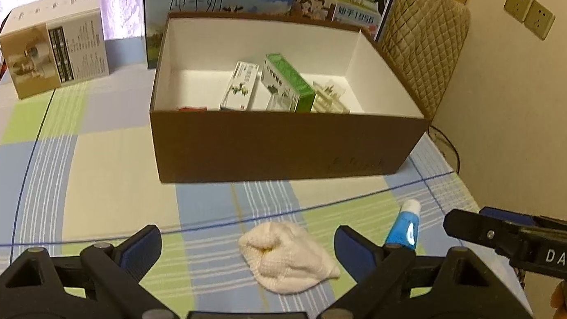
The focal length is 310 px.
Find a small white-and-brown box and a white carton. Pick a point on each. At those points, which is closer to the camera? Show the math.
Small white-and-brown box: at (56, 42), depth ≈ 39.8 cm
White carton: at (240, 87), depth ≈ 47.0 cm
Comparison: 39.8 < 47.0
Closer to the camera: small white-and-brown box
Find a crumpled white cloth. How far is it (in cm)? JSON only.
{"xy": [288, 261], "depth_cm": 27.3}
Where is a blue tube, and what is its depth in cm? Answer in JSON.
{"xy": [404, 226], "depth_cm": 34.4}
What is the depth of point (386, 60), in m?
0.435
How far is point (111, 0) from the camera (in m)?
1.207
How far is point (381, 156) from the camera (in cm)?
38.8
